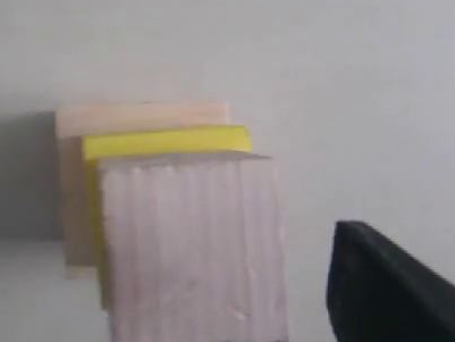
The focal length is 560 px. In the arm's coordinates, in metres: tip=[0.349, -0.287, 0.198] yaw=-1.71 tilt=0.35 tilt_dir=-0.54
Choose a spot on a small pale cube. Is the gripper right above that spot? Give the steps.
Small pale cube: at (193, 220)
Going straight down, the gripper lands at: (151, 226)
Offset right in the picture: about 0.012 m
Offset up in the picture: about 0.002 m
Picture right, in the arm's axes = (cos(yaw), sin(yaw)) = (cos(-1.71), sin(-1.71)) = (-0.139, -0.990)
Picture up, in the arm's axes = (-sin(yaw), cos(yaw)) = (0.990, -0.139)
Move = offset right * picture right + offset up * picture up = 0.012 * (-0.139, -0.990) + 0.002 * (0.990, -0.139) = (0.000, -0.012) m
Goal = tip + move = (0.349, -0.287) + (0.000, -0.012) = (0.349, -0.299) m
Length of the move = sqrt(0.000^2 + (-0.012)^2) = 0.012 m
Lined up (within 0.02 m)? 0.012 < 0.02, so yes
